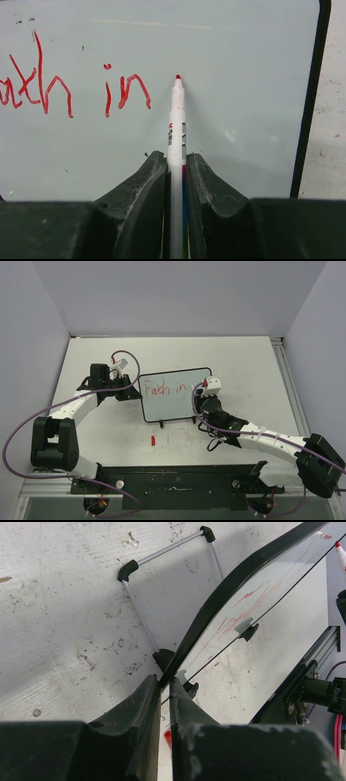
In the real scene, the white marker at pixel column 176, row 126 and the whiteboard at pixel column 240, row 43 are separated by 7 centimetres, point to point.
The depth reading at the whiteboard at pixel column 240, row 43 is 16 centimetres.
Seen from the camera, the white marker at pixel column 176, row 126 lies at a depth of 14 centimetres.
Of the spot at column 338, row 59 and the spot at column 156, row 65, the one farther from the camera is the spot at column 338, row 59.
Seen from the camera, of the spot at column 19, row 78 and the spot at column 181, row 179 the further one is the spot at column 19, row 78.
